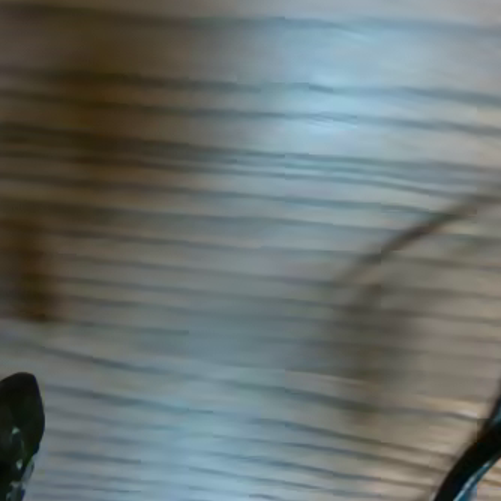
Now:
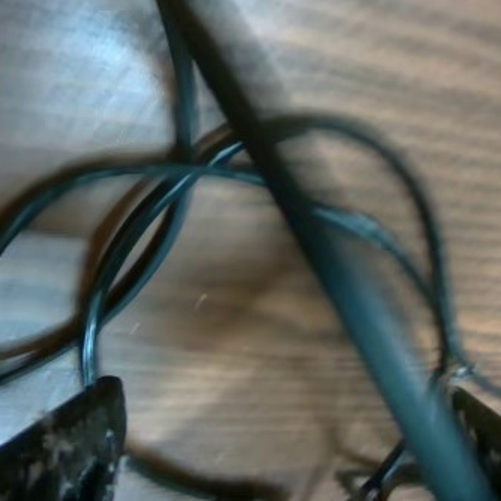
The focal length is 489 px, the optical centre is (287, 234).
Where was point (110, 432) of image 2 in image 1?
on the gripper
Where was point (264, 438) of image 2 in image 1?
out of view
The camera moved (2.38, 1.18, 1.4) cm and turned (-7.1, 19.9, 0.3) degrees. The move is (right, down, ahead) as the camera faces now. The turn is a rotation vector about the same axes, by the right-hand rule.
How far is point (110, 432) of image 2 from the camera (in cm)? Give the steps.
Same point in image 1: it moves with the camera, so can't triangulate
Depth by eye ≈ 8.6 cm
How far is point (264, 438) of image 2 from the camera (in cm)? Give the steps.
Same point in image 1: out of view, so can't triangulate
Depth by eye ≈ 17.5 cm
